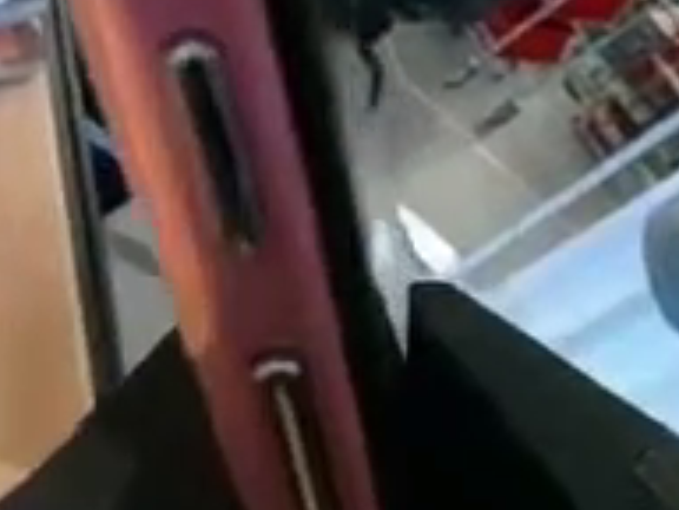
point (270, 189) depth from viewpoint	63 mm
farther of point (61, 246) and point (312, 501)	point (61, 246)
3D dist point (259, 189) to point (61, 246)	397 mm
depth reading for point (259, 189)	63 mm
